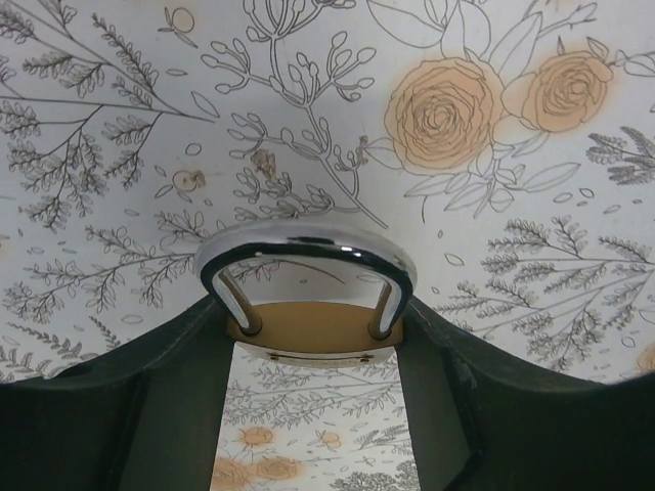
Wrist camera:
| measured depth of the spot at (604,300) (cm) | 18.1 |
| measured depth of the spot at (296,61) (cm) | 12.9 |
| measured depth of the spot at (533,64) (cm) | 12.8 |
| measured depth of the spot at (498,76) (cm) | 13.0 |
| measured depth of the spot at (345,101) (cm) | 13.6 |
